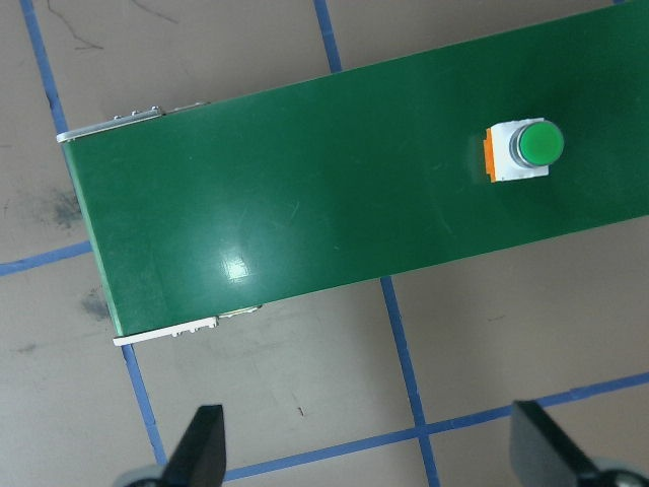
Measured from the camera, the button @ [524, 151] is 29.8 centimetres away.
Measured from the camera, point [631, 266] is 41.1 centimetres away.
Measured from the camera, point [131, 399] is 43.0 centimetres away.
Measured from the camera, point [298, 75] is 39.8 centimetres away.
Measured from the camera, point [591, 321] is 41.6 centimetres away.
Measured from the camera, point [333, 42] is 39.5 centimetres away.
